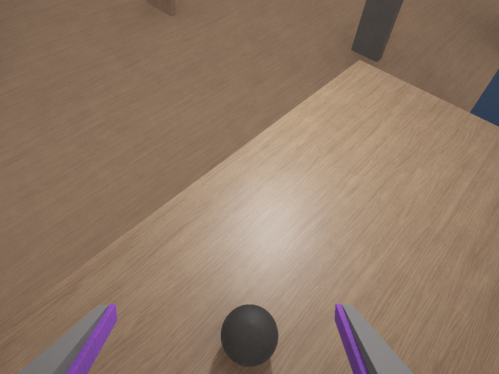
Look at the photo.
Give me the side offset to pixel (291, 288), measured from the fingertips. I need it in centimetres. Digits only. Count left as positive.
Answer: -6.7
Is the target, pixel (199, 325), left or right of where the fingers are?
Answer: left
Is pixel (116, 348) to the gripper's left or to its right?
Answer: left
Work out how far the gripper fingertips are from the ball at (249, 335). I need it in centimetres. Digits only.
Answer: 31.5
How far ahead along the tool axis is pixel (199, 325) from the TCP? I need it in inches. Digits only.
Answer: 12.2
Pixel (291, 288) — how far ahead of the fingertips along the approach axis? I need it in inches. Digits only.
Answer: 14.2
